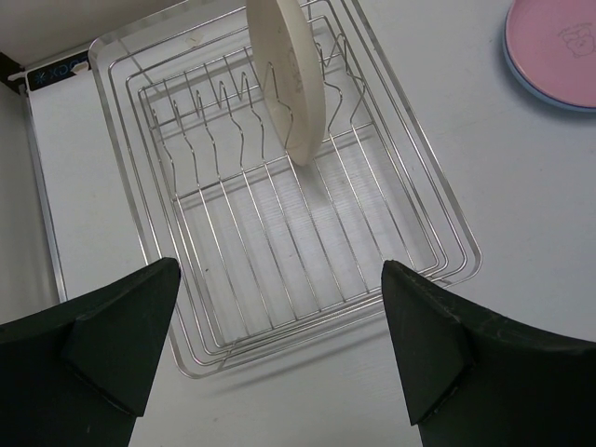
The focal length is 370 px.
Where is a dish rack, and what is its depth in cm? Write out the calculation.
Position in the image: (280, 244)
Edge pixels: (131, 211), (414, 115)
Size in the image = sqrt((414 - 131)**2 + (211 - 115)**2) = 299 px
Real size ~ 39.9 cm
Depth = focal length * real size / size in the image = 370 * 39.9 / 299 = 49.4 cm
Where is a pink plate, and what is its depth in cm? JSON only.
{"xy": [549, 33], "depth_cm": 47.2}
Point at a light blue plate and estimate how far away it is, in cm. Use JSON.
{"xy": [518, 74], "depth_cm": 45.7}
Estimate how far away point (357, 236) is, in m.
0.459
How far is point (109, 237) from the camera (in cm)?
49.7
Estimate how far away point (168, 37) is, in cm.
53.3
